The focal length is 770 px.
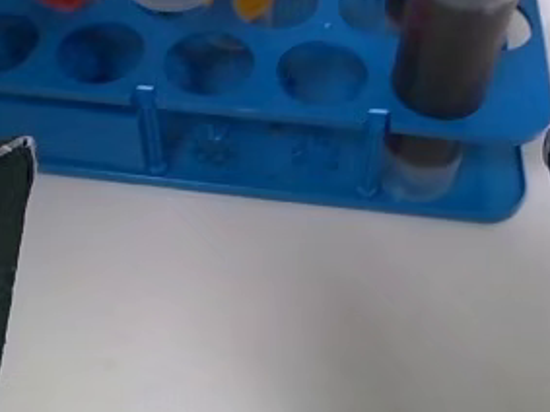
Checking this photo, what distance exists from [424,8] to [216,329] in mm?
109

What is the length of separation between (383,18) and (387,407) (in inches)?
4.88

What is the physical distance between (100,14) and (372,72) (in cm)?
9.1

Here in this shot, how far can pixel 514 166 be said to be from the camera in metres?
0.259

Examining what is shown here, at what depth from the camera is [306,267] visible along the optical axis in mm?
243

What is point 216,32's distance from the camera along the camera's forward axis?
0.242 m

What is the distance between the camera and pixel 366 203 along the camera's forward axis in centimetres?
25.1

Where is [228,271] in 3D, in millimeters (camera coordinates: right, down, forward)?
(-15, 20, 242)

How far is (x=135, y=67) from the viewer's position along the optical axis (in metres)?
0.237

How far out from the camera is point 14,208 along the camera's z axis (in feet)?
0.306

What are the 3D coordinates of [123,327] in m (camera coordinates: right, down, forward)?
(-0.045, 0.036, 0.231)

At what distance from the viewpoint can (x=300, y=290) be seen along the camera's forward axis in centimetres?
23.9

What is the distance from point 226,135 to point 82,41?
0.056 metres

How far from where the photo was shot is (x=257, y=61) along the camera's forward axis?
0.233 m

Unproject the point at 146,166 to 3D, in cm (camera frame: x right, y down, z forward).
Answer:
(-4.2, -1.3, 24.8)

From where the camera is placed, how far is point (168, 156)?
250 millimetres

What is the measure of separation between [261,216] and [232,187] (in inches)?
0.53

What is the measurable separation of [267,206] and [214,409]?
0.226 ft
